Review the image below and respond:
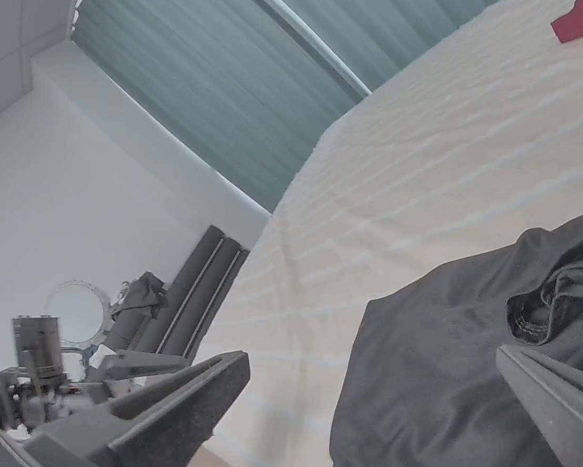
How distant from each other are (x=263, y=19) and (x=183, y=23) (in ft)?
2.072

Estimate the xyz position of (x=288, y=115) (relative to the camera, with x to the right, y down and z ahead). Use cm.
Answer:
(-4.6, -82.6, 184.1)

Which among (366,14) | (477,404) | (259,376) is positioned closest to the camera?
(477,404)

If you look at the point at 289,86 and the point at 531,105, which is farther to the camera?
the point at 289,86

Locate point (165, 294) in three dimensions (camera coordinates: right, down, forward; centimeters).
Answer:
(-94.0, 44.6, 199.0)

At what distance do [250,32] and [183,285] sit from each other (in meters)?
1.801

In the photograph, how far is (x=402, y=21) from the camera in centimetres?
111.2

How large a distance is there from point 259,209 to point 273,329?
90.12 inches

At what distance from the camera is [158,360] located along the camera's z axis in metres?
0.343

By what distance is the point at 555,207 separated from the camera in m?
0.167

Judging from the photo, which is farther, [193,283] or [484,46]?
[193,283]

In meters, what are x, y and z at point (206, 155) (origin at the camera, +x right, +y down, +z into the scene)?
(-0.795, -0.695, 2.455)

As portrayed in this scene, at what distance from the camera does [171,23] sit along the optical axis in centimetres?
160.7

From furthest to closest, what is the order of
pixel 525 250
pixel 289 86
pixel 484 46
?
pixel 289 86, pixel 484 46, pixel 525 250

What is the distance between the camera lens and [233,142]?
7.320 feet

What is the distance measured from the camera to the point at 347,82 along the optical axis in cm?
149.1

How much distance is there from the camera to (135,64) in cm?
198.6

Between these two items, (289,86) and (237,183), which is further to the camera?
(237,183)

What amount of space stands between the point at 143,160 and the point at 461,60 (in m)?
2.393

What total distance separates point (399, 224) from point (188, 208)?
2275 millimetres

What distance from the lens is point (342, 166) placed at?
766 millimetres

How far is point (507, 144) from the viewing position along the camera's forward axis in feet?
0.853

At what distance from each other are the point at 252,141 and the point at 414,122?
1.770 m
